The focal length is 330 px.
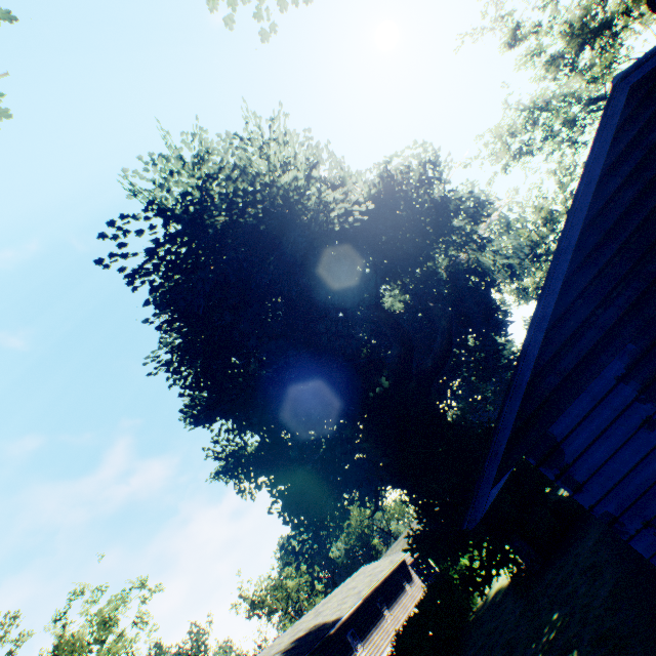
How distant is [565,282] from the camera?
5047mm

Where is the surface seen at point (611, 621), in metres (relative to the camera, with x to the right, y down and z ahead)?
(6.76, 7.01, 7.82)

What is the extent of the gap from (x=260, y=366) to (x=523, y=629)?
15718 millimetres

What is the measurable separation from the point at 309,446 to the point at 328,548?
634 cm

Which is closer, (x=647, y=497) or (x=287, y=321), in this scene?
(x=647, y=497)

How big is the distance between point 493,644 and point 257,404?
50.0 ft

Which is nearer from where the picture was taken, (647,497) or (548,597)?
(647,497)

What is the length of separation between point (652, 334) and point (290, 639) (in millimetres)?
31101

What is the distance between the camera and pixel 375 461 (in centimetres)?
2053

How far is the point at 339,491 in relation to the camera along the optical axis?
1917cm

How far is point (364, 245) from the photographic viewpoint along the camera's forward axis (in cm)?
1784

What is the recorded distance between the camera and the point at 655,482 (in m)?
4.11

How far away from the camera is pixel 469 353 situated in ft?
73.6

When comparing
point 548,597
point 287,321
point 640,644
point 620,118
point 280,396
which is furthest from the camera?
point 280,396

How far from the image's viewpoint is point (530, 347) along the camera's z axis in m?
4.68

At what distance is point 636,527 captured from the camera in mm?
4129

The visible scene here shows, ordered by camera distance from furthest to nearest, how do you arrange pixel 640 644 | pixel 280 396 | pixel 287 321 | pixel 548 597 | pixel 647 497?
pixel 280 396, pixel 287 321, pixel 548 597, pixel 640 644, pixel 647 497

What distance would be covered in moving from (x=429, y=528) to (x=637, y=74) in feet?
62.9

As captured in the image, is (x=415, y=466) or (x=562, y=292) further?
(x=415, y=466)

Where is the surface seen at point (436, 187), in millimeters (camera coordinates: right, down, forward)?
(6573, -8567, 19938)

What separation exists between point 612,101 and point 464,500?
16.1 m

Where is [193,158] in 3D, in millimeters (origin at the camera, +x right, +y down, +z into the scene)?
(-7320, -9212, 17812)

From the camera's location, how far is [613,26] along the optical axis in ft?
64.0
